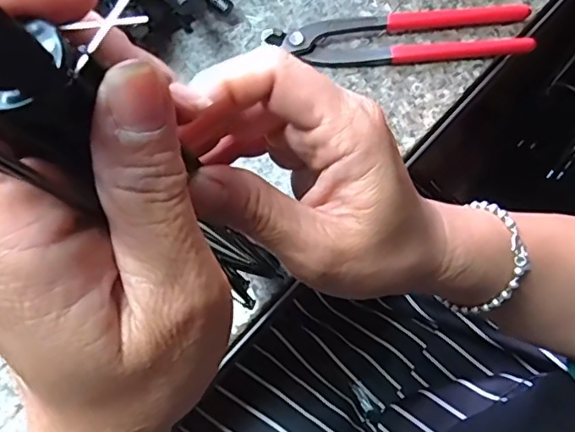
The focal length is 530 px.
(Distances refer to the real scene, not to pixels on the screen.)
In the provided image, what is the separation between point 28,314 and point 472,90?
347mm

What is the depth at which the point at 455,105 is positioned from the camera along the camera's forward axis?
0.380 metres

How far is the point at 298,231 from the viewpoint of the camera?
0.180 m

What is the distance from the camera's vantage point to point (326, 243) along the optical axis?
181 mm

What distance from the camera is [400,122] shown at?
37.9 cm

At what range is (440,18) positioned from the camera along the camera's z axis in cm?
39.3

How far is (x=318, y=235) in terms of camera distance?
18.1cm

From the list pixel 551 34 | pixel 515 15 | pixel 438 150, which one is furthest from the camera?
pixel 438 150

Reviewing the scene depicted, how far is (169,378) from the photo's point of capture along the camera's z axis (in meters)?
0.133

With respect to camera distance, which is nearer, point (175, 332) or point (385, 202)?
point (175, 332)

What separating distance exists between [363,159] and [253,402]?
351 mm

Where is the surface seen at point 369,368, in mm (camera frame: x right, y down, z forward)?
(84, 152, 534)

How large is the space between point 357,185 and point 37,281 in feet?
0.336

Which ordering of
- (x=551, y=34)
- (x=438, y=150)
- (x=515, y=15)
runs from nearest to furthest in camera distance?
1. (x=515, y=15)
2. (x=551, y=34)
3. (x=438, y=150)

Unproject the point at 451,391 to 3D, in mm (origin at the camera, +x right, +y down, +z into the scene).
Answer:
(136, 144, 433)

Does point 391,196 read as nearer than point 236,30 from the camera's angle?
Yes

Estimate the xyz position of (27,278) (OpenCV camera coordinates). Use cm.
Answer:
(-4.9, 1.2, 10.9)

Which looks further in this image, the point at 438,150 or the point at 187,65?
the point at 438,150

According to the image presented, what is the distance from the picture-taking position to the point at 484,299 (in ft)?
0.828

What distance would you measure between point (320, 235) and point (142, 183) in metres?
0.078

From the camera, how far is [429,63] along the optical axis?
38.8cm

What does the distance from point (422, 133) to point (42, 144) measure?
0.303 metres

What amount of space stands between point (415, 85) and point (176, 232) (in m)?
0.306
